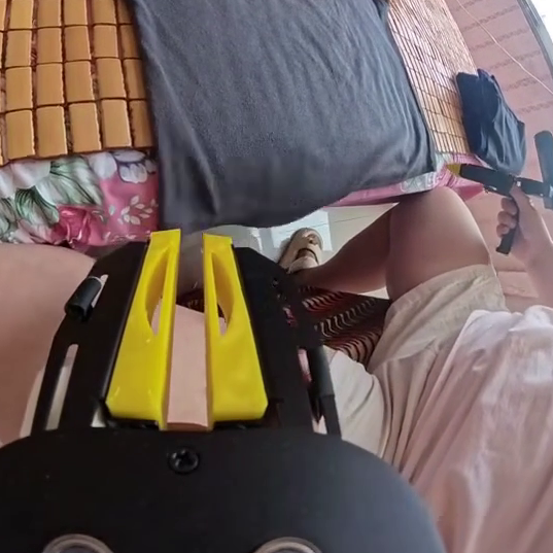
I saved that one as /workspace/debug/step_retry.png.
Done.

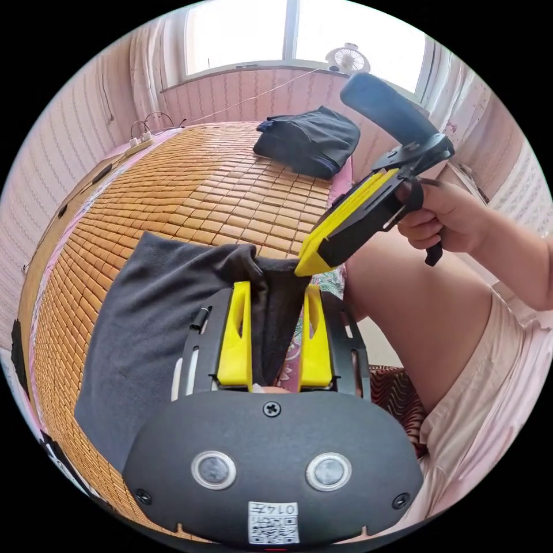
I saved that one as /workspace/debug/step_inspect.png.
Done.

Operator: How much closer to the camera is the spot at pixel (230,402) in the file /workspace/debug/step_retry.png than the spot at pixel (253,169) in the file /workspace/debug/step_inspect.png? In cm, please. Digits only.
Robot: 36.0
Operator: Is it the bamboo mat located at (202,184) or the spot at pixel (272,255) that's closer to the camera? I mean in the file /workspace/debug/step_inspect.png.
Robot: spot at pixel (272,255)
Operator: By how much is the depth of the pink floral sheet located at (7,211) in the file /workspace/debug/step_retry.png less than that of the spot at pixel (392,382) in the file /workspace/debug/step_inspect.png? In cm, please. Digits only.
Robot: 12.9
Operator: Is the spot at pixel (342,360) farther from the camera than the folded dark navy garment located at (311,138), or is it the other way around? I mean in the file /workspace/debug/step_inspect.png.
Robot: folded dark navy garment located at (311,138)
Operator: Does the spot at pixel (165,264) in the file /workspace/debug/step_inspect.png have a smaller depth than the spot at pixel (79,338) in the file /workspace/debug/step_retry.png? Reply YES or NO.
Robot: NO.
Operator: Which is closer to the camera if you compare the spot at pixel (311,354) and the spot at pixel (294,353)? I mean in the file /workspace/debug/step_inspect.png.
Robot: spot at pixel (311,354)
